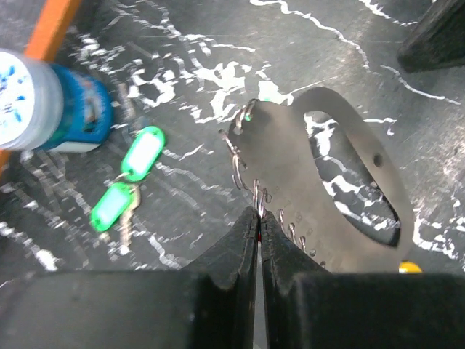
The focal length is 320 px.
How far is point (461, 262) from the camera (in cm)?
20.0
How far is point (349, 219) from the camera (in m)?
0.216
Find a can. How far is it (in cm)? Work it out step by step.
Location: (37, 107)
Edges: (35, 149), (38, 60)
Span in the image = sqrt((38 - 35)**2 + (149 - 60)**2) = 89 px
Real span ~ 5.8 cm
Distance from the camera = focal length * real span / span in the image = 320 * 5.8 / 89 = 20.9 cm
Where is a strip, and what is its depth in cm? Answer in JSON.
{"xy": [52, 21], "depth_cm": 23.9}
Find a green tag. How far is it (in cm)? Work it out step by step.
Location: (146, 148)
Edges: (130, 146), (154, 161)
Span in the image = sqrt((154 - 130)**2 + (161 - 146)**2) = 28 px
Real span ~ 2.3 cm
Distance from the camera = focal length * real span / span in the image = 320 * 2.3 / 28 = 26.3 cm
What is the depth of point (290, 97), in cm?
22.3
